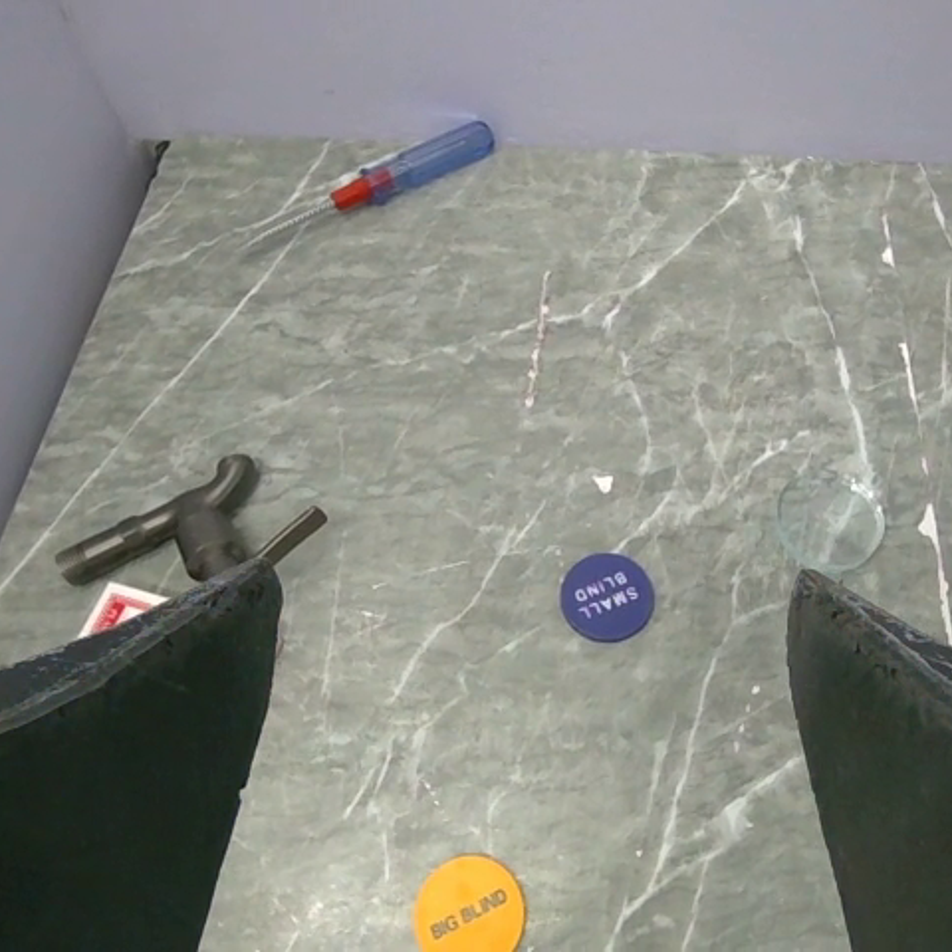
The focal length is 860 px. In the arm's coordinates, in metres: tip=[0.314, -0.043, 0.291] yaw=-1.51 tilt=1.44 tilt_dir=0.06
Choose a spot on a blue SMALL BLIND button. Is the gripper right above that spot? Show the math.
Blue SMALL BLIND button: pixel (605, 597)
Where the gripper would land: (541, 842)
Gap right in the image ≈ 0.030 m
Gap up in the image ≈ 0.116 m
Image right, in the arm's axes = (cos(yaw), sin(yaw)) = (cos(-1.51), sin(-1.51)) = (0.061, -0.998)
Image up, in the arm's axes = (-sin(yaw), cos(yaw)) = (0.998, 0.061)
Move = gap right × image right + gap up × image up = 0.030 × (0.061, -0.998) + 0.116 × (0.998, 0.061) = (0.118, -0.023) m
New position = tip + move = (0.314, -0.043) + (0.118, -0.023) = (0.432, -0.066) m
Length of the move = √(0.118² + (-0.023)²) = 0.120 m
Lined up (within 0.02 m)? 0.120 ≥ 0.02, so no
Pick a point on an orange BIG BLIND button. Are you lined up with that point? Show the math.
Orange BIG BLIND button: pixel (467, 909)
Where the gripper would land: (541, 842)
Gap right in the image ≈ -0.032 m
Gap up in the image ≈ -0.028 m
Image right, in the arm's axes = (cos(yaw), sin(yaw)) = (cos(-1.51), sin(-1.51)) = (0.061, -0.998)
Image up, in the arm's axes = (-sin(yaw), cos(yaw)) = (0.998, 0.061)
Move = gap right × image right + gap up × image up = -0.032 × (0.061, -0.998) + (-0.028) × (0.998, 0.061) = (-0.030, 0.030) m
New position = tip + move = (0.314, -0.043) + (-0.030, 0.030) = (0.284, -0.013) m
Length of the move = √((-0.030)² + 0.030²) = 0.042 m
Lined up (within 0.02 m)? 0.042 ≥ 0.02, so no
